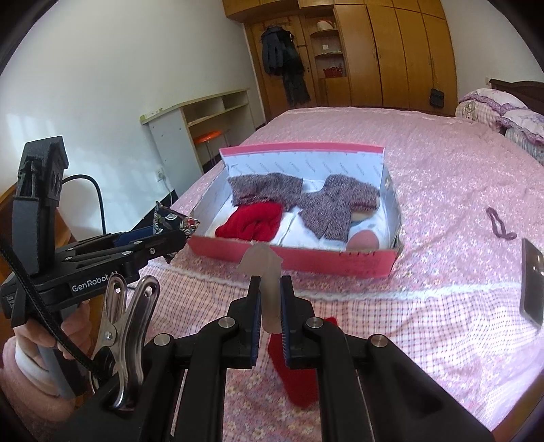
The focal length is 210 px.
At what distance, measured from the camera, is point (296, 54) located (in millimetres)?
2274

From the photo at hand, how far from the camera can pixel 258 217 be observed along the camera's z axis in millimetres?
276

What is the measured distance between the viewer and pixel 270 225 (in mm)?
291

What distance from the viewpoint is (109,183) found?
3.396 feet

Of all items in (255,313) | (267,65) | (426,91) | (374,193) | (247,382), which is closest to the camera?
(255,313)

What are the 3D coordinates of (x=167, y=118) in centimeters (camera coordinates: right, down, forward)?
(-71.6, -75.6, 116.1)

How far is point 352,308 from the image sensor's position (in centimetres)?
19.9

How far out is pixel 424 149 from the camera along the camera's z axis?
46.3 centimetres

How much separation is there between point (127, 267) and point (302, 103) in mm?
3454

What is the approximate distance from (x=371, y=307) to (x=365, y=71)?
9.824 feet

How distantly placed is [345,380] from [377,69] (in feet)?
10.144

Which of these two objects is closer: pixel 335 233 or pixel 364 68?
pixel 335 233

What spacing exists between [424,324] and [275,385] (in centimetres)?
16.2

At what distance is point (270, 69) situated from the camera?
99.15 inches

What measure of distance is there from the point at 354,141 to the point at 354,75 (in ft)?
8.086

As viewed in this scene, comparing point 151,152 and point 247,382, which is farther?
point 151,152

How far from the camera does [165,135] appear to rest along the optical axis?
4.130 feet

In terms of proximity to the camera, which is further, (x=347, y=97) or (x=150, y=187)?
(x=347, y=97)

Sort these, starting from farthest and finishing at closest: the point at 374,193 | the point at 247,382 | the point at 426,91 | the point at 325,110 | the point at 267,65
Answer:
the point at 267,65 > the point at 426,91 > the point at 325,110 > the point at 374,193 > the point at 247,382

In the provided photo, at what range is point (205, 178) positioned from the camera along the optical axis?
20.98 inches

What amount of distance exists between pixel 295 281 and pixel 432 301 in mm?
165

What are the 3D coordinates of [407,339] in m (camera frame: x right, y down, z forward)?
(0.133, 0.109, 0.154)

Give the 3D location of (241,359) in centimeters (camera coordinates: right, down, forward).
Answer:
(-1.1, 4.8, 6.5)
